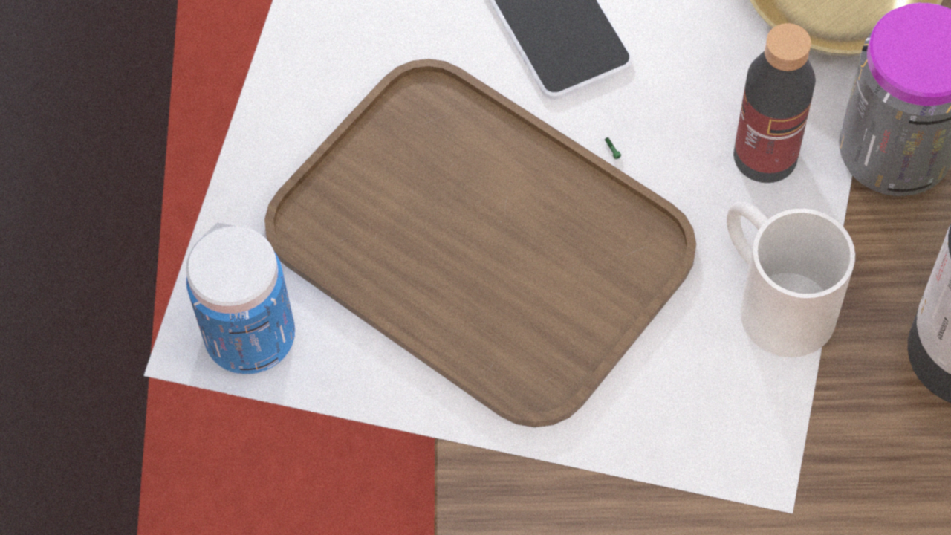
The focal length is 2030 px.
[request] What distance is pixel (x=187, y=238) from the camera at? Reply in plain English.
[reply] Around 2.39 meters.
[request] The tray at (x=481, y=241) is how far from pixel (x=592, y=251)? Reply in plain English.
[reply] My estimate is 0.08 meters.
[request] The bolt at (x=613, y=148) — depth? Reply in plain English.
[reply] Roughly 1.51 meters.
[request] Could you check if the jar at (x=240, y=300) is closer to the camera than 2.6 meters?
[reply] yep
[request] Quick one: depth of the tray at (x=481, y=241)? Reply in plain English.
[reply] About 1.48 meters from the camera.
